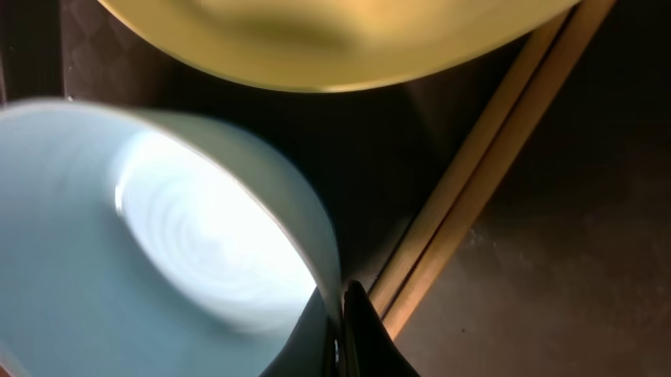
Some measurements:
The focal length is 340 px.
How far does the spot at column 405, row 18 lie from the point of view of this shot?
0.092 m.

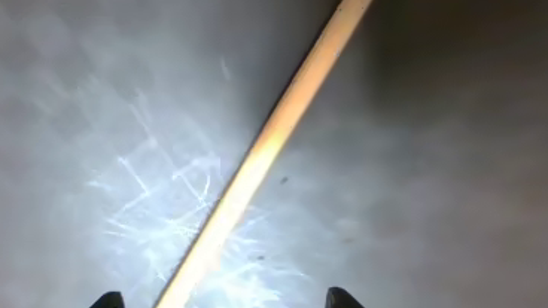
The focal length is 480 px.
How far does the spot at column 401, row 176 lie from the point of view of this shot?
0.141 m.

